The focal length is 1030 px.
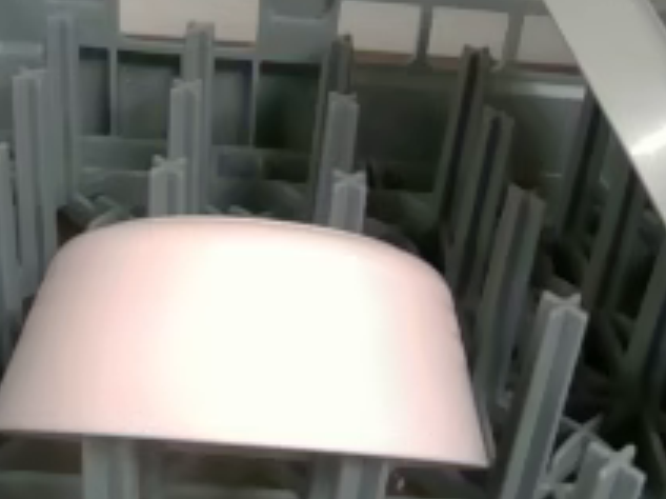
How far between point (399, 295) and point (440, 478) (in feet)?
0.35

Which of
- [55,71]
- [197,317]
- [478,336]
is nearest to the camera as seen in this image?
[197,317]

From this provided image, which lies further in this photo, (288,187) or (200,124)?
(288,187)

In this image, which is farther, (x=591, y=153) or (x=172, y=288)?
(x=591, y=153)

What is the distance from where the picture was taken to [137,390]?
202mm

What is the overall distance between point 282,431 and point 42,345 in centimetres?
6.0

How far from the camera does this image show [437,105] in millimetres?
463

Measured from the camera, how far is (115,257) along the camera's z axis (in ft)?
0.75

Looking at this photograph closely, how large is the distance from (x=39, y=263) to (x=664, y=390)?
225 mm

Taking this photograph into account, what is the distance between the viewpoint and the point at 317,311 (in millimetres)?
219

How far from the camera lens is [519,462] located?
0.975ft

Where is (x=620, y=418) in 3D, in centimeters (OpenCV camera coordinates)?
(9.5, 5.5, 34.9)

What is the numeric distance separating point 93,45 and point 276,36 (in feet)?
0.27

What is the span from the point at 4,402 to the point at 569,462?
182 millimetres

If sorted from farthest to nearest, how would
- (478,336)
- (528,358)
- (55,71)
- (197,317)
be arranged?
(55,71) → (478,336) → (528,358) → (197,317)

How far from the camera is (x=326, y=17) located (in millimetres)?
448

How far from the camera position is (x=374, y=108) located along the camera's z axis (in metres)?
0.47

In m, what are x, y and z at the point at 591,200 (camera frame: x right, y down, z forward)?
(0.109, -0.021, 0.438)

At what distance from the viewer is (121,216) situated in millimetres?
403

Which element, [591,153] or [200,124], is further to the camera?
[591,153]

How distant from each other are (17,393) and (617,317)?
245 mm

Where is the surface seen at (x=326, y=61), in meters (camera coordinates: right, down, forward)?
(-0.003, -0.084, 0.452)

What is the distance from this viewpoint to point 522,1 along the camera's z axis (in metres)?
0.43
